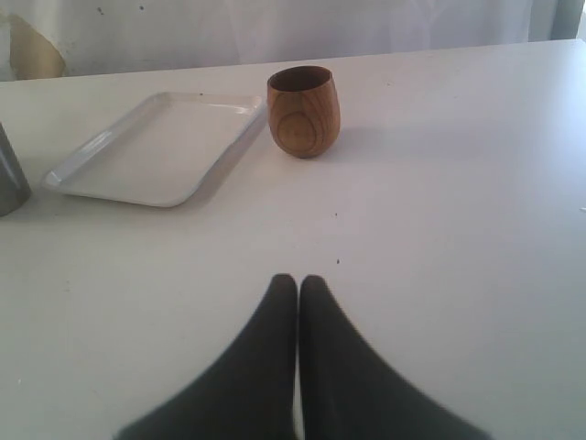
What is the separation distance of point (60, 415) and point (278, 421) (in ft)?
0.90

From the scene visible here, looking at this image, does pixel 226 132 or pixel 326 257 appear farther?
pixel 226 132

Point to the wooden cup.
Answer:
[303, 112]

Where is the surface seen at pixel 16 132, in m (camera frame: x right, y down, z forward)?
(-0.392, -0.094, 0.647)

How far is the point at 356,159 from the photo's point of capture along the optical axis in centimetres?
46.7

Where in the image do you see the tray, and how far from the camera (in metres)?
[156, 151], 0.538 metres

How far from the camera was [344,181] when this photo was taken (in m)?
0.44

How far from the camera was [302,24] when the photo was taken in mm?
742

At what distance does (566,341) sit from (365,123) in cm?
31.9

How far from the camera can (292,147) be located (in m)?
0.47

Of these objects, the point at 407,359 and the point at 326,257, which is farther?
the point at 326,257

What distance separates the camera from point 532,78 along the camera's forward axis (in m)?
0.56

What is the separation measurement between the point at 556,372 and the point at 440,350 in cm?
6.2

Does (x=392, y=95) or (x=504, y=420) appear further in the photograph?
(x=392, y=95)

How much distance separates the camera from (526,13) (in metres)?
0.70

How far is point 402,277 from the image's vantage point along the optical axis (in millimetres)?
327

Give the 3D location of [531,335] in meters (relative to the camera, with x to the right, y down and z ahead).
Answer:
(0.145, 0.083, 0.276)

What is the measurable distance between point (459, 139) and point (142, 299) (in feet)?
1.12

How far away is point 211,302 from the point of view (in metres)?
0.33
